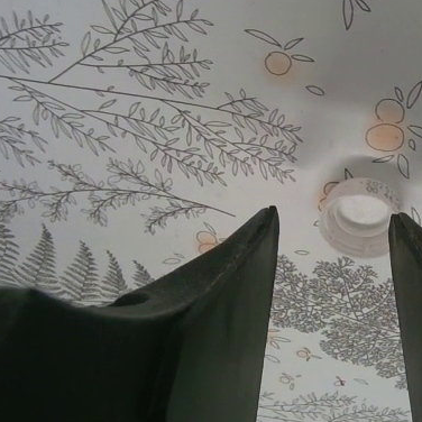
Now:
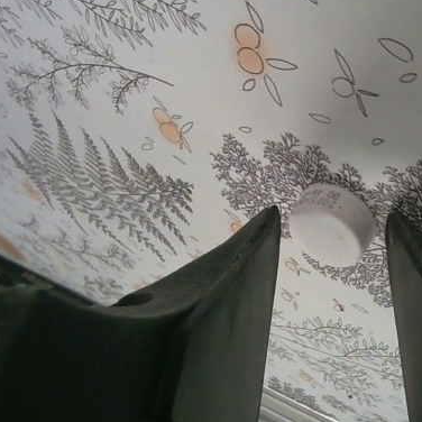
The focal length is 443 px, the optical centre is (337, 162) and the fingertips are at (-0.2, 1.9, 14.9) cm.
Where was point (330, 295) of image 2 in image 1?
[334, 374]
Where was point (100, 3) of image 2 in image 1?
[177, 148]
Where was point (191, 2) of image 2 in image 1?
[288, 162]
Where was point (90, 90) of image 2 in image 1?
[118, 211]
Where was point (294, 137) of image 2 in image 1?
[350, 259]
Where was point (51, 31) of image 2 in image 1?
[90, 159]
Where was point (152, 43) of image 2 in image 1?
[226, 183]
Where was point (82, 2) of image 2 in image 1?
[153, 144]
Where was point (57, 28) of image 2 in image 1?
[103, 158]
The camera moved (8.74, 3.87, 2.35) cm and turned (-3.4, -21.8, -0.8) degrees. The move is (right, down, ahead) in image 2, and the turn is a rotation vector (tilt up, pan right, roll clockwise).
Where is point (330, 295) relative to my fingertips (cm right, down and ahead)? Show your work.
Match in image 1: (334, 374)
Lens distortion: small
With the camera's turn undone = (334, 374) rotated by (3.4, 21.8, 0.8) degrees = (505, 357)
Parallax in x = 505 - 330 = 175 px
Pixels from centre = 505 - 337 = 168 px
Depth = (focal length * move right - pixels from centre * move ahead) / parallax = (443 * 8.74 - 168 * 2.35) / 175 = (3871.82 - 394.8) / 175 = 3477.02 / 175 = 19.9 cm
Right of the camera = (x - centre x) * depth / focal length = (330 - 337) * 19.9 / 443 = -0.3 cm
Down from the camera = (y - centre y) * depth / focal length = (295 - 162) * 19.9 / 443 = 6.0 cm
From the fingertips = (right, down, depth) - fingertips = (-0.3, 6.0, 19.9) - (-0.2, 1.9, 14.9) = (-0.1, 4.1, 5.0) cm
If I closed now, would that point be between the fingertips? no
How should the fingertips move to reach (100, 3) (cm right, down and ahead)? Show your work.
Match in image 1: (177, 148)
Lens distortion: small
With the camera's turn undone = (177, 148) rotated by (3.4, 21.8, 0.8) degrees = (352, 122)
Parallax in x = 352 - 100 = 252 px
Pixels from centre = 352 - 337 = 15 px
Depth = (focal length * move right - pixels from centre * move ahead) / parallax = (443 * 8.74 - 15 * 2.35) / 252 = (3871.82 - 35.25) / 252 = 3836.57 / 252 = 15.2 cm
Right of the camera = (x - centre x) * depth / focal length = (100 - 337) * 15.2 / 443 = -8.1 cm
Down from the camera = (y - centre y) * depth / focal length = (3 - 162) * 15.2 / 443 = -5.5 cm
From the fingertips = (right, down, depth) - fingertips = (-8.1, -5.5, 15.2) - (-0.2, 1.9, 14.9) = (-7.9, -7.4, 0.3) cm
If I closed now, would that point be between the fingertips? no
